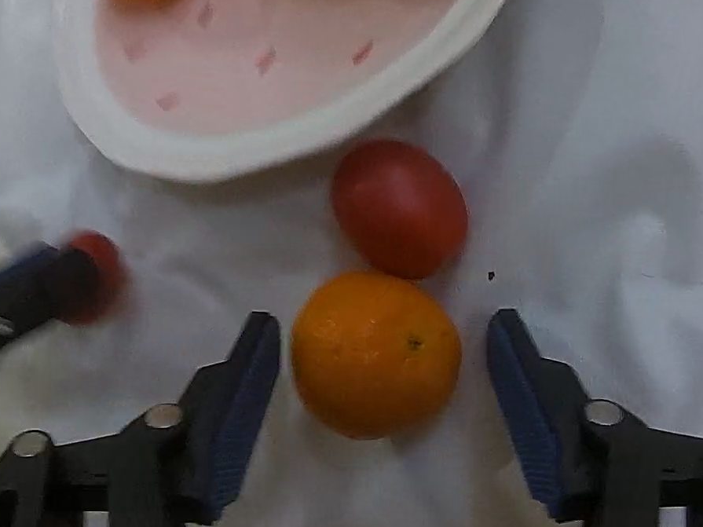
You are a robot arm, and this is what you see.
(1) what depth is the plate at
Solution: About 153 millimetres.
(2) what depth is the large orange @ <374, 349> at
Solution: About 105 millimetres.
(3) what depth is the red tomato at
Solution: About 116 millimetres.
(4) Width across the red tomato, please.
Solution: About 37 millimetres across.
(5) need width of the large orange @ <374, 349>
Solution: I'd say 41 millimetres.
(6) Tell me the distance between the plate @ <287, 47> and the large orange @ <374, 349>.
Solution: Straight line: 101 millimetres.
